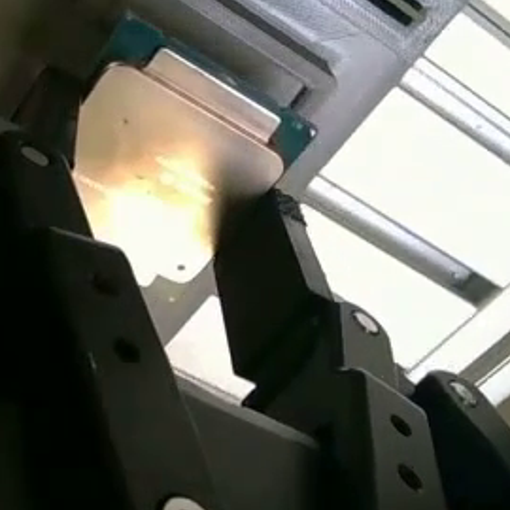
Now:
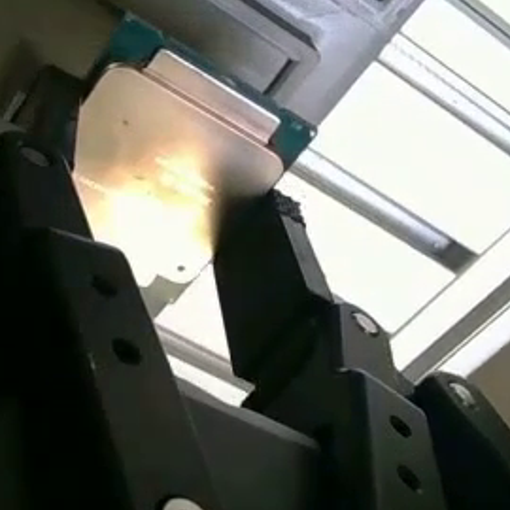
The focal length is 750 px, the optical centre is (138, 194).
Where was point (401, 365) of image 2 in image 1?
hidden
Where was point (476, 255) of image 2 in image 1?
[500, 288]
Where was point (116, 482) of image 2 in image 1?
on the gripper
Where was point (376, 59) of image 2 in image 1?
[398, 84]
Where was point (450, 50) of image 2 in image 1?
[476, 73]
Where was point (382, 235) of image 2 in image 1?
[400, 267]
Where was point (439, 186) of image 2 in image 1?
[461, 216]
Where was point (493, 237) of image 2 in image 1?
out of view
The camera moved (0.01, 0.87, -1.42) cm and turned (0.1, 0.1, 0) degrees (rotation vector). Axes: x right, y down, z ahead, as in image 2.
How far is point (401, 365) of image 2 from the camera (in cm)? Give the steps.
In image 1: hidden, so can't triangulate
Depth by eye ≈ 26.0 cm
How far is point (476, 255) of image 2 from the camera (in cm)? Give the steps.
In image 1: (500, 288)
Lens distortion: small
With the camera's turn undone = (500, 288) rotated by (-0.1, -0.1, 0) degrees = (498, 289)
Shift in y = 289 - 255 = 34 px
Pixels from centre = 289 - 194 = 95 px
Depth = (focal length × move down - pixels from centre × move ahead) / shift = (750 × 0.87 - 95 × (-1.42)) / 34 = (652.5 - (-134.9)) / 34 = 787.4 / 34 = 23.2 cm
